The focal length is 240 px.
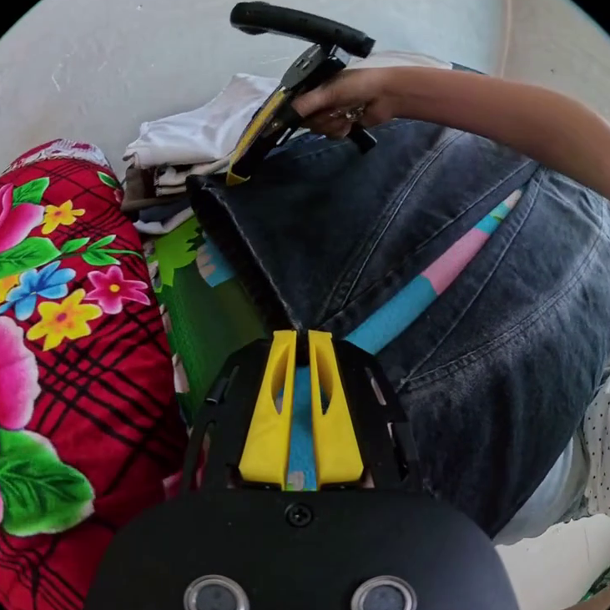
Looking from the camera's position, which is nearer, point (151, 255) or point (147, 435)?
point (147, 435)

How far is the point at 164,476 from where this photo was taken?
114 millimetres

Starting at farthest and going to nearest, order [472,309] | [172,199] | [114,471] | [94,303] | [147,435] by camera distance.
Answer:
[172,199]
[472,309]
[94,303]
[147,435]
[114,471]

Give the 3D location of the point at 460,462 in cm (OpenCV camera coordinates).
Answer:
(15.2, 14.8, 16.4)

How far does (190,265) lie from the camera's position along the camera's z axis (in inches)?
12.58

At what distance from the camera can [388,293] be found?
255 millimetres

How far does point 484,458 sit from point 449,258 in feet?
0.784

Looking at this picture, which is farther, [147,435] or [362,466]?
[147,435]

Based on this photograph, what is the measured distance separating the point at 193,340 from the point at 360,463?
0.247 m

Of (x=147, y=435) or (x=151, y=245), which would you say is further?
(x=151, y=245)

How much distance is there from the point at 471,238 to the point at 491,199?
0.135 meters

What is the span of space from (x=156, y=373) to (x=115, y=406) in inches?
2.22

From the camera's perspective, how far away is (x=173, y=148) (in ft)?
0.976

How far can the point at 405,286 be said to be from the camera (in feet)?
0.845

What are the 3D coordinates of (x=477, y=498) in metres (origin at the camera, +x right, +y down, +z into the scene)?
(0.176, 0.188, 0.143)

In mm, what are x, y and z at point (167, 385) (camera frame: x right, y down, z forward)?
(-129, 72, 189)

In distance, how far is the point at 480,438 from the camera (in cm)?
17.1

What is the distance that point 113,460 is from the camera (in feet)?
0.331

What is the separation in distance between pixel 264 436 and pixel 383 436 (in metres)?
0.039

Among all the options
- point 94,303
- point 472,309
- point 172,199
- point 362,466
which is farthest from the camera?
point 172,199

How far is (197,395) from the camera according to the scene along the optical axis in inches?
8.54

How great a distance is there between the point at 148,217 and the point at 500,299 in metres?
0.539

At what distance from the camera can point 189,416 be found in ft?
0.677
